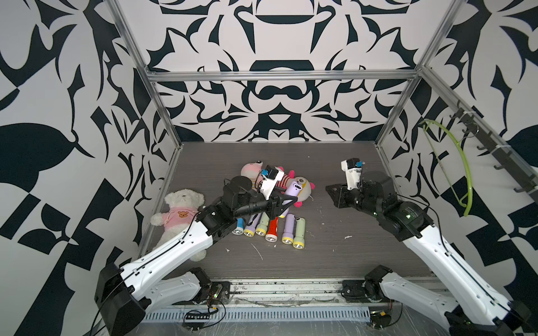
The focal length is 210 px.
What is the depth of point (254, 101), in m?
1.06
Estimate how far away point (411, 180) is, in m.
1.02
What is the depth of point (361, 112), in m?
1.12
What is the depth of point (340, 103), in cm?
108.5
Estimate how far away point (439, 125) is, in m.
0.81
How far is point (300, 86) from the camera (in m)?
1.01
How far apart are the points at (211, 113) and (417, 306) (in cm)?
110.1
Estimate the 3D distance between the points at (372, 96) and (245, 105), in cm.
63.5
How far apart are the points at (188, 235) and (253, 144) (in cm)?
82.3
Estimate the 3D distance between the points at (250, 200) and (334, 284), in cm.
48.8
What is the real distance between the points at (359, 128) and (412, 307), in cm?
87.4
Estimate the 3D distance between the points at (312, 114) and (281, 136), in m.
0.22
